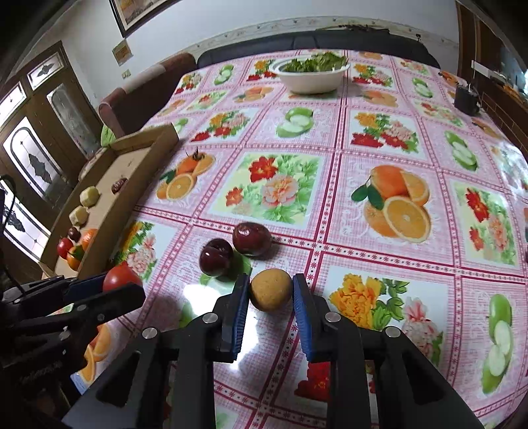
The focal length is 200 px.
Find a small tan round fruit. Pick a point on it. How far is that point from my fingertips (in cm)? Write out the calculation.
Where the fingertips would meet: at (271, 283), depth ~ 12.9 cm
Small tan round fruit: at (270, 289), depth ~ 10.9 cm
Forward = object depth - fingertip depth = 10.9 - 12.9 = -2.0 cm
Right of the fingertips ~ 0.0 cm
Down from the fingertips ~ -0.2 cm
Total distance = sqrt(forward**2 + right**2 + down**2) = sqrt((-2.0)**2 + 0.0**2 + (-0.2)**2) = 2.0 cm
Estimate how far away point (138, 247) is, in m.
0.19
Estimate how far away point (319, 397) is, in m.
0.09
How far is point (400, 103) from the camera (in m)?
0.26
